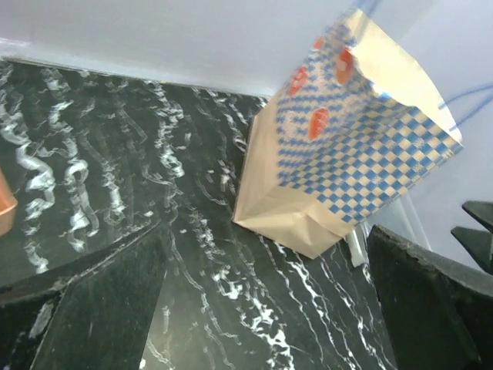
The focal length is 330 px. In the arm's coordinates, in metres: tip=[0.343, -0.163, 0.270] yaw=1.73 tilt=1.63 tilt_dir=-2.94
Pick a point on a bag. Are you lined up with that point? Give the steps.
Bag: pixel (355, 131)
Going straight down, the gripper lands at: (111, 368)
Error right in the picture: about 0.143 m
Error up in the picture: about 0.226 m
Picture right, in the arm's axes = (cos(yaw), sin(yaw)) = (cos(1.73), sin(1.73)) = (-0.159, 0.987)
Picture up, in the arm's axes = (-sin(yaw), cos(yaw)) = (-0.987, -0.159)
Move = error right * picture right + error up * picture up = 0.143 * (-0.159, 0.987) + 0.226 * (-0.987, -0.159) = (-0.246, 0.105) m
Target = tip + move = (0.343, -0.163) + (-0.246, 0.105) = (0.097, -0.058) m
Distance to move = sqrt((-0.246)^2 + 0.105^2) = 0.267 m
Lined up (within 0.02 m)? 0.267 >= 0.02, so no
